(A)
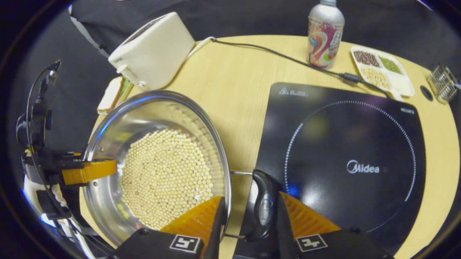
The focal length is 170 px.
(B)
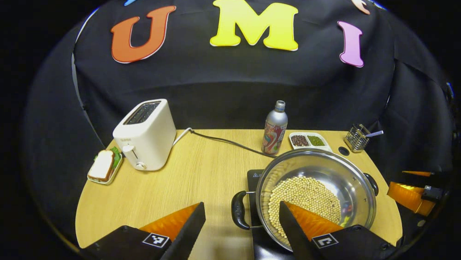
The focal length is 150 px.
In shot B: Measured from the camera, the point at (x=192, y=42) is 434 millimeters away.
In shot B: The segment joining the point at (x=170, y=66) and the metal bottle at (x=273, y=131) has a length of 449 millimeters.
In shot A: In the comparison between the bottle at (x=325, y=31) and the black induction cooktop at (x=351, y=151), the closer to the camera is the black induction cooktop.
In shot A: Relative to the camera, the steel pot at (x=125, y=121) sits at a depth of 225 millimeters.
